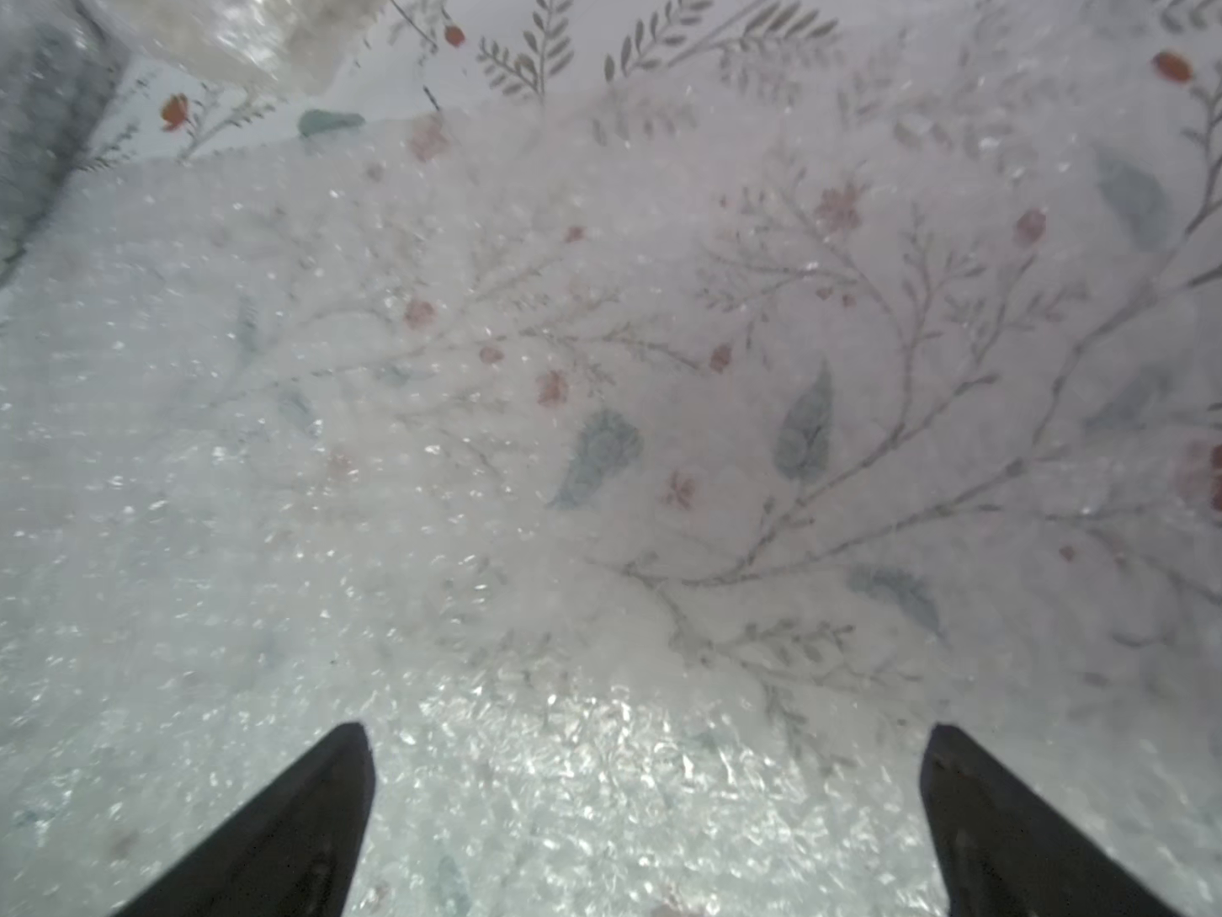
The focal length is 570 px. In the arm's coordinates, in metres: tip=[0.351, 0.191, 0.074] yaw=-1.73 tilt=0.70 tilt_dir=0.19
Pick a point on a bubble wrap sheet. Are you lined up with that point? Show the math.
Bubble wrap sheet: pixel (584, 444)
Spot straight below the gripper: (714, 686)
Error right in the image ≈ -0.038 m
Error up in the image ≈ 0.063 m
Image right, in the arm's axes = (cos(yaw), sin(yaw)) = (cos(-1.73), sin(-1.73)) = (-0.159, -0.987)
Image up, in the arm's axes = (-sin(yaw), cos(yaw)) = (0.987, -0.159)
Move = error right × image right + error up × image up = -0.038 × (-0.159, -0.987) + 0.063 × (0.987, -0.159) = (0.068, 0.027) m
Target = tip + move = (0.351, 0.191) + (0.068, 0.027) = (0.419, 0.218) m
Length of the move = √(0.068² + 0.027²) = 0.073 m
Lined up (within 0.02 m)? 0.073 ≥ 0.02, so no
